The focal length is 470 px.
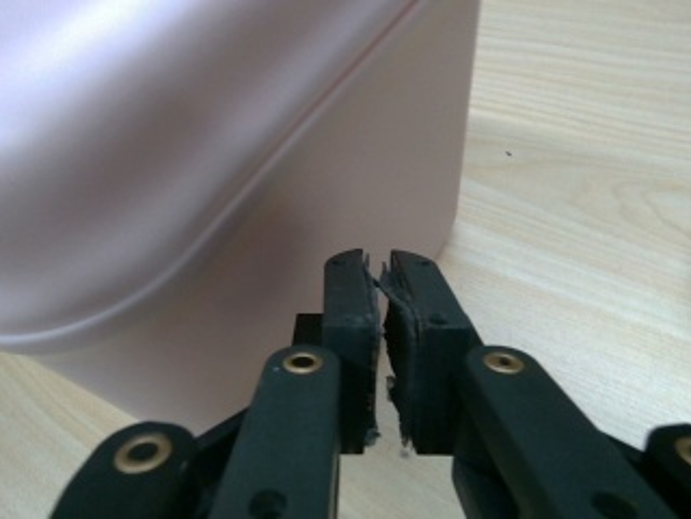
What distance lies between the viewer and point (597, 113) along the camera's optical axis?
25.4cm

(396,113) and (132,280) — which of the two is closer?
(132,280)

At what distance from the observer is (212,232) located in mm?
71

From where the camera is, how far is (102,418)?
18.5cm

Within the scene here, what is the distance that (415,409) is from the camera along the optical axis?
0.247 ft

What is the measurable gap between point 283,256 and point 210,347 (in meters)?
0.022

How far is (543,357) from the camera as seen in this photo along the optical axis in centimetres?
18.1

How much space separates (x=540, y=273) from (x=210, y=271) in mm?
165

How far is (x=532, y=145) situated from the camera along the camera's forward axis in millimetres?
247

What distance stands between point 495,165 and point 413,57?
159 millimetres

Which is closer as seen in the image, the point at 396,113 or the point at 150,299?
the point at 150,299

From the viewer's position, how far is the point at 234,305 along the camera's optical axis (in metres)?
0.085

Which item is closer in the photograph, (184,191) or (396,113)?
(184,191)

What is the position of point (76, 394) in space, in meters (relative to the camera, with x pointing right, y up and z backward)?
(-0.112, -0.056, -0.192)

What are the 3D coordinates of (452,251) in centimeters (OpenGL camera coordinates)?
(4.8, 0.3, -21.5)

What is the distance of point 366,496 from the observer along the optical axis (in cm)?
16.0

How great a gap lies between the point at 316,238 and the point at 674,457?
0.214ft

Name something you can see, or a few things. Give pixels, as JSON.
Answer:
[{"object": "box", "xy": [150, 141]}]
